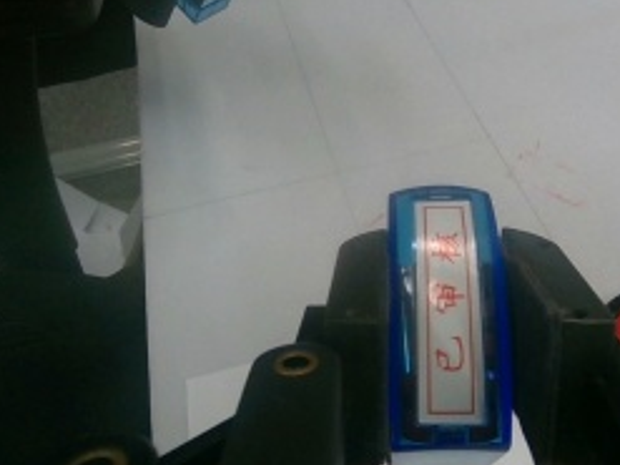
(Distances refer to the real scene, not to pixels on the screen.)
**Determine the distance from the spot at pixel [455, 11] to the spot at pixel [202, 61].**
186 millimetres

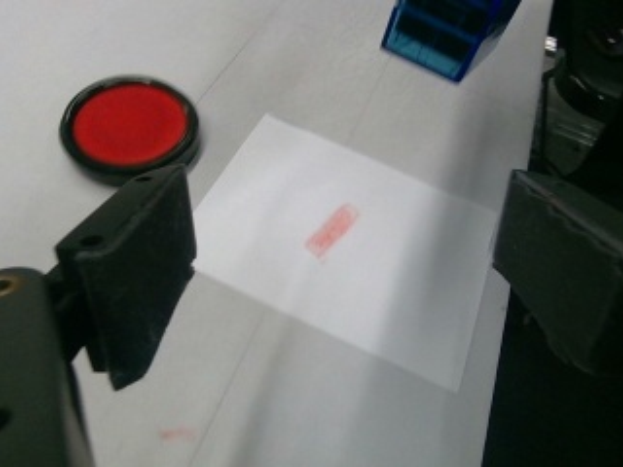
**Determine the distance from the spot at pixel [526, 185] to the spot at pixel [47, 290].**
100 millimetres

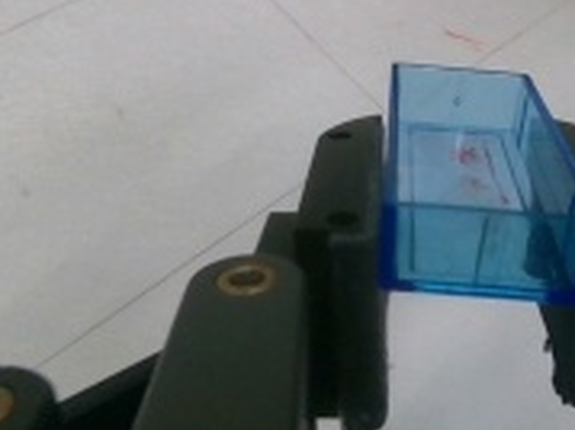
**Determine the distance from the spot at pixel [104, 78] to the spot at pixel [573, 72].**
146 millimetres

